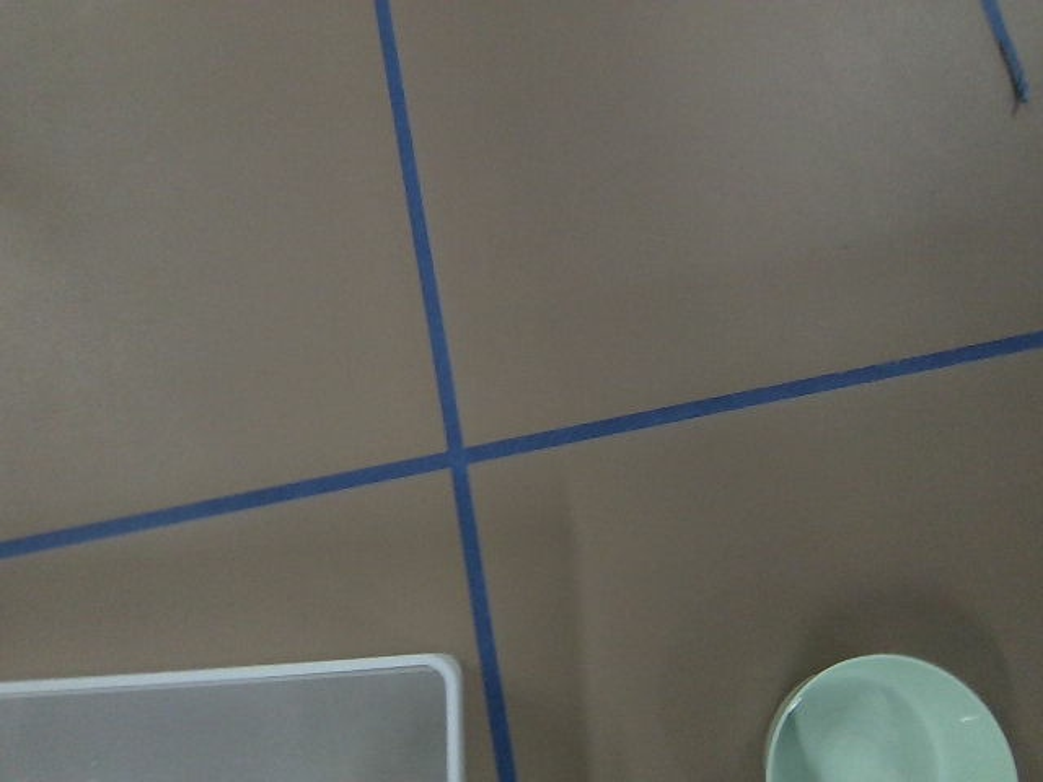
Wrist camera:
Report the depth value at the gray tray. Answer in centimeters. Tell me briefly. It's about 38.5 cm away.
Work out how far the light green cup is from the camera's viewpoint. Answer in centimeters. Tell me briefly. Approximately 38.5 cm.
